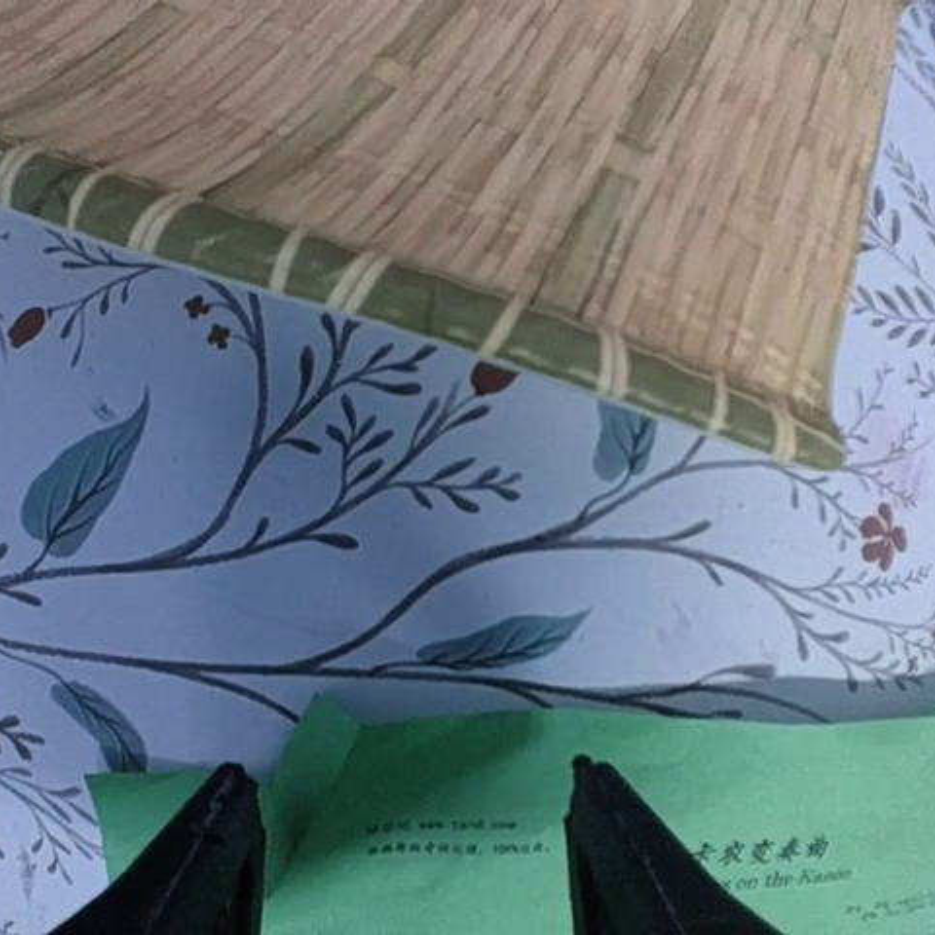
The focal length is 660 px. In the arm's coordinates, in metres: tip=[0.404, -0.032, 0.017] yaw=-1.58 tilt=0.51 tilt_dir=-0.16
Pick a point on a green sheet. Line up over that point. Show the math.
Green sheet: at (875, 826)
Spot straight below the gripper: (409, 767)
Offset right in the picture ≈ 0.105 m
Offset up in the picture ≈ -0.030 m
Picture right, in the arm's axes = (cos(yaw), sin(yaw)) = (cos(-1.58), sin(-1.58)) = (-0.009, -1.000)
Picture up, in the arm's axes = (-sin(yaw), cos(yaw)) = (1.000, -0.009)
Move = offset right × picture right + offset up × picture up = 0.105 × (-0.009, -1.000) + (-0.030) × (1.000, -0.009) = (-0.031, -0.105) m
Target = tip + move = (0.404, -0.032) + (-0.031, -0.105) = (0.373, -0.137) m
Distance to move = √((-0.031)² + (-0.105)²) = 0.109 m
Already lined up (within 0.02 m)? 0.109 ≥ 0.02, so no
